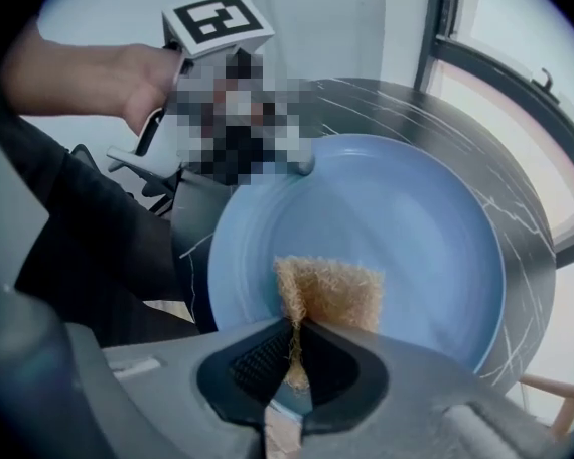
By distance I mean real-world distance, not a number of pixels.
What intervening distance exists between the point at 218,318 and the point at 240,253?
0.057m

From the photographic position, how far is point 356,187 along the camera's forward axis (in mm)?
150

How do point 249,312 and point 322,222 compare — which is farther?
point 322,222

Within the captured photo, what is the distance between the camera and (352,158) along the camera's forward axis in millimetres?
159

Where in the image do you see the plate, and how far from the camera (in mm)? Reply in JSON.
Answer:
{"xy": [417, 233], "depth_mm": 115}

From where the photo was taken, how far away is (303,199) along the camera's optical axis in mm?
156

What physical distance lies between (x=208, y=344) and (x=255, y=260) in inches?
3.11

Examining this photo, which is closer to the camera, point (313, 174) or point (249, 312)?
point (249, 312)

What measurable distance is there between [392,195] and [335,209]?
64mm

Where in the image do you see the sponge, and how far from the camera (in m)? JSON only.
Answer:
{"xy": [333, 293], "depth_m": 0.099}

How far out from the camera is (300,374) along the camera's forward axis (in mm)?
88

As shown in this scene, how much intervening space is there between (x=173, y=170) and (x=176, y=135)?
0.99 inches

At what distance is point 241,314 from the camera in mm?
109

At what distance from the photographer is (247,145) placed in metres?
0.121

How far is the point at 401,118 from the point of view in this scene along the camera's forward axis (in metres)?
0.214

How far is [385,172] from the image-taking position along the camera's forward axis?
0.480ft

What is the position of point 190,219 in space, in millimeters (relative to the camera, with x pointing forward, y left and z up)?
(188, 129, 14)

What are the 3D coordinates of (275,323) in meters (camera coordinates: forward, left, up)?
(0.090, 0.008, -0.062)

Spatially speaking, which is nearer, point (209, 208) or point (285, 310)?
point (285, 310)
